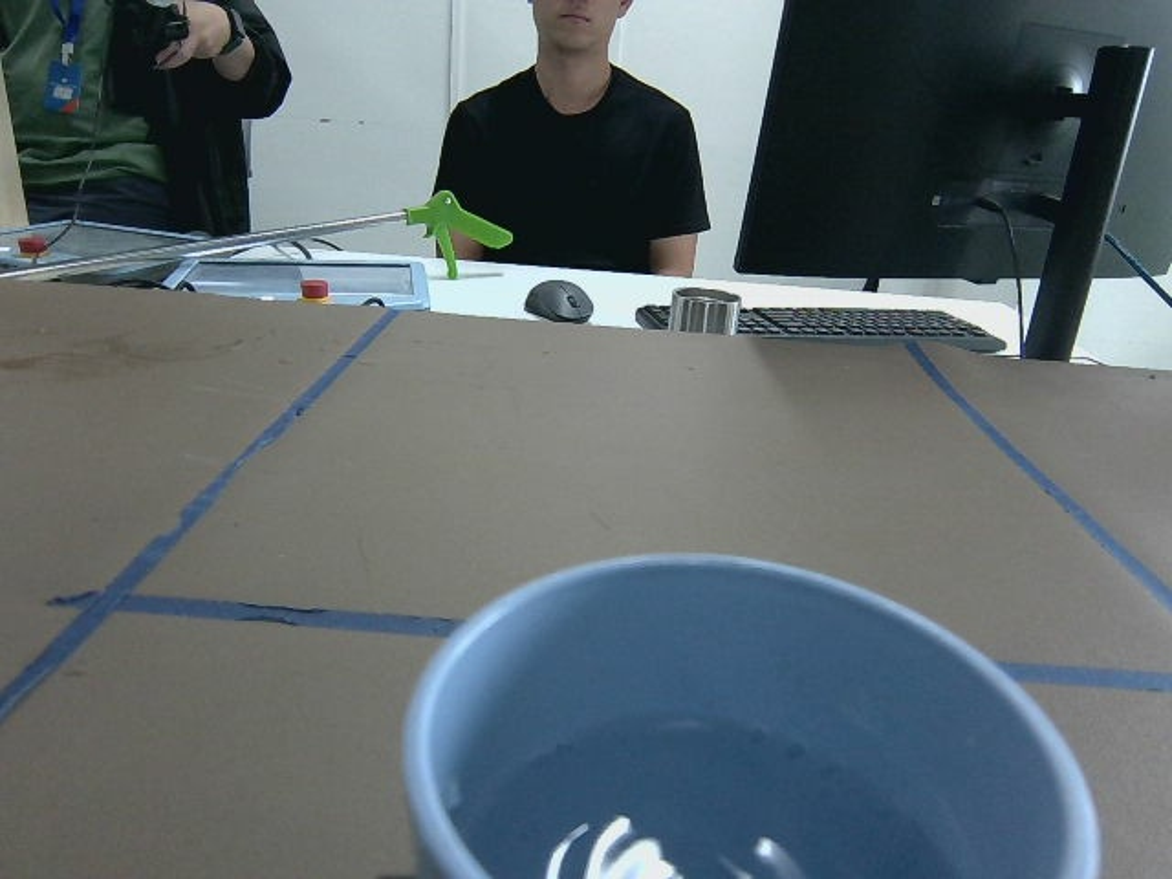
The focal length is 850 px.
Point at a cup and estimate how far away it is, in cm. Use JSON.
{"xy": [698, 310], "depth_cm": 68.5}
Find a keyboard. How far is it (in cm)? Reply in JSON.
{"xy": [832, 325], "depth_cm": 105.0}
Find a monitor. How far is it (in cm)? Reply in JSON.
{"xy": [918, 118], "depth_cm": 69.1}
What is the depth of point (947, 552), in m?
0.371
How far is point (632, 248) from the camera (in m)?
1.472
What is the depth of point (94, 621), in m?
0.281
